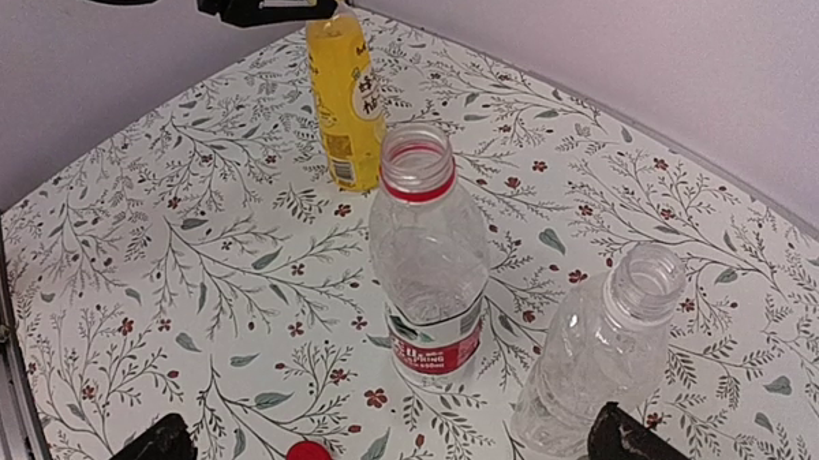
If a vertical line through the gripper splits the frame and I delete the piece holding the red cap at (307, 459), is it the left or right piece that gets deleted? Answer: left
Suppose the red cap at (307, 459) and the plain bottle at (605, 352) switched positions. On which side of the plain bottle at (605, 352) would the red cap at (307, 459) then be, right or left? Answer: right
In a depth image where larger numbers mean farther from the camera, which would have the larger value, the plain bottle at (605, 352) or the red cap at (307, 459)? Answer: the red cap
